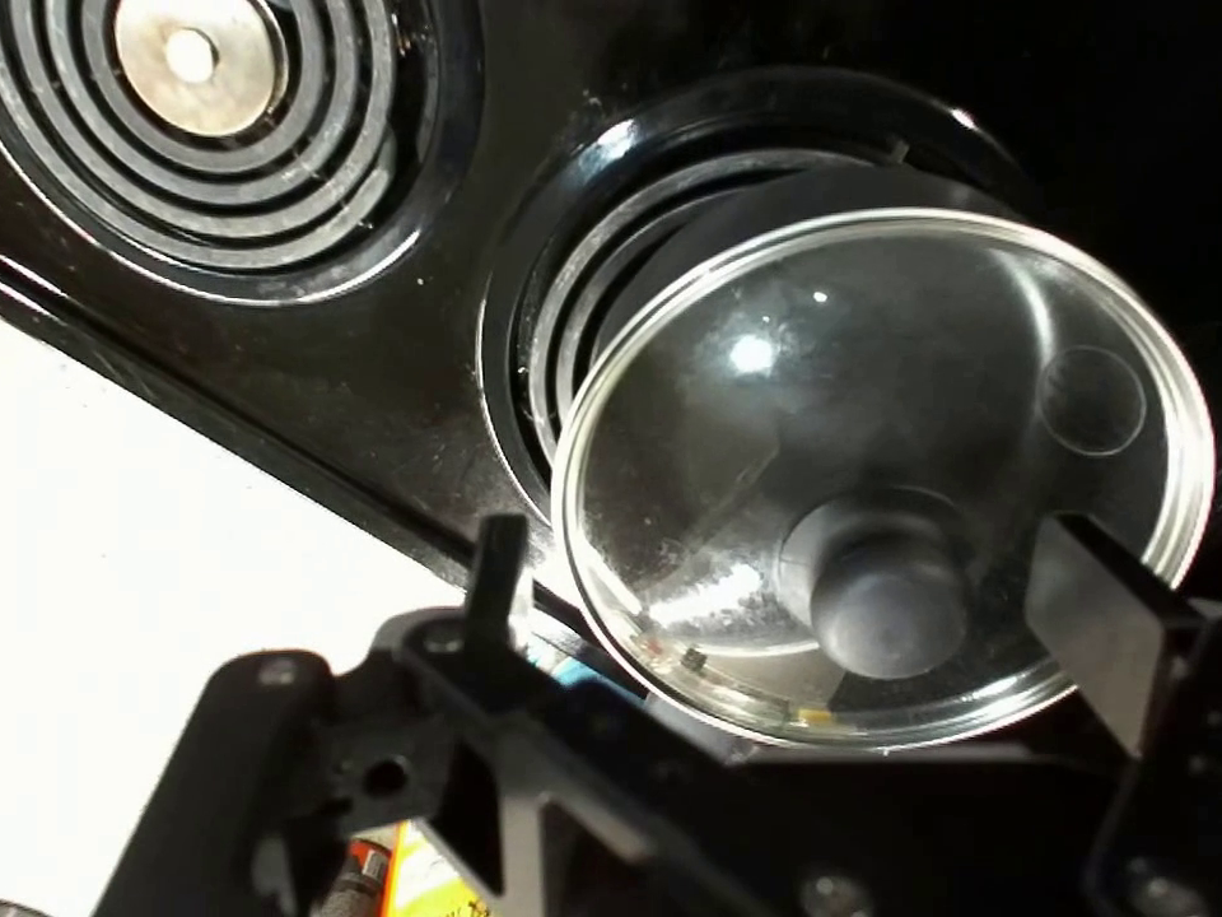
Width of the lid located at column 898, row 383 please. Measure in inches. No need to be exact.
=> 7 inches
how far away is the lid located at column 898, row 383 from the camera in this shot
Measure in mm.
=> 269 millimetres
